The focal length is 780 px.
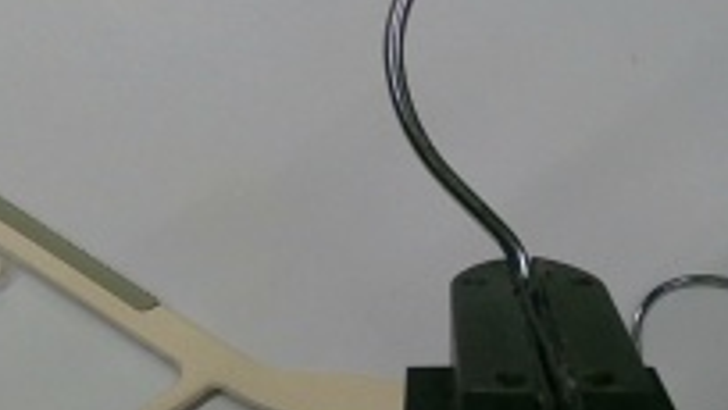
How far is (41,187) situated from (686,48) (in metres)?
0.219

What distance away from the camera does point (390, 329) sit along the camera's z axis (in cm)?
20.3

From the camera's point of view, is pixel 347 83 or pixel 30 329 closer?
pixel 30 329

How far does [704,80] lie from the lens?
10.26 inches

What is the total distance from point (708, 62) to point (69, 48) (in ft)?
0.729

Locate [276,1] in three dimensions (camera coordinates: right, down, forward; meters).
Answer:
(-0.031, -0.074, 0.298)

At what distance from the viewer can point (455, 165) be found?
240 millimetres

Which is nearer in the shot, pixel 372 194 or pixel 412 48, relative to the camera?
pixel 372 194

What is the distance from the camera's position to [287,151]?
248 mm

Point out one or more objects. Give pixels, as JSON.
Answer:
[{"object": "cream hanger", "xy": [215, 379]}]

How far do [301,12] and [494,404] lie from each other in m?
0.236

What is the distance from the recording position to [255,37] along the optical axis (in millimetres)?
285

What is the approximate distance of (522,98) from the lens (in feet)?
0.848

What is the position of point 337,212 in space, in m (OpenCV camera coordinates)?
(-0.007, 0.002, 0.230)

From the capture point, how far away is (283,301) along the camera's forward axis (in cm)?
21.0

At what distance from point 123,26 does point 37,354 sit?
134 millimetres

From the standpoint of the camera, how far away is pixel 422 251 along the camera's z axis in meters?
0.219

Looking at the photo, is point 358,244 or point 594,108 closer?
point 358,244
